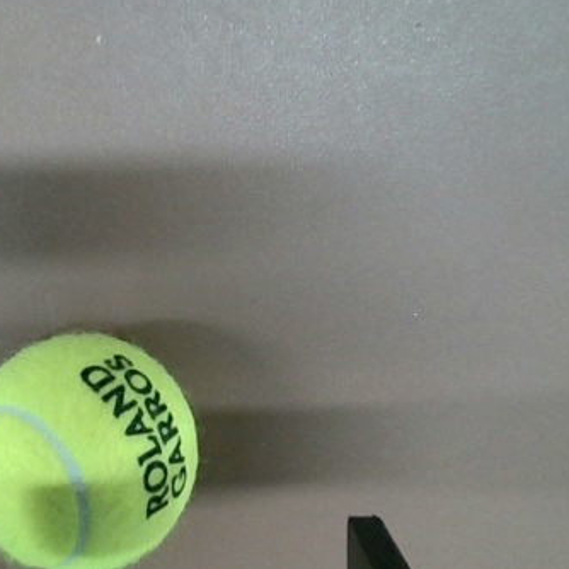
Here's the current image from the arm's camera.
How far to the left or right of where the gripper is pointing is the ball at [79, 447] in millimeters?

19 millimeters left.

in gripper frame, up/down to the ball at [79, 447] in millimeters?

22 millimeters up.

